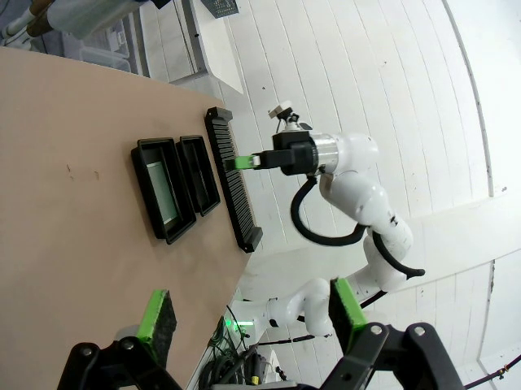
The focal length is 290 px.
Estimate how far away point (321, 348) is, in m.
2.341
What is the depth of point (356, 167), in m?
0.591
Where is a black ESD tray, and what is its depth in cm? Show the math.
Location: (158, 168)
Edges: (149, 138), (178, 237)
Span in the image = √((178 − 149)² + (237 − 138)²) = 103 px
True span ≈ 19.1 cm
Depth = focal length × true span ÷ span in the image = 290 × 19.1 ÷ 103 = 53.8 cm
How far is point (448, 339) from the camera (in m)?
2.144
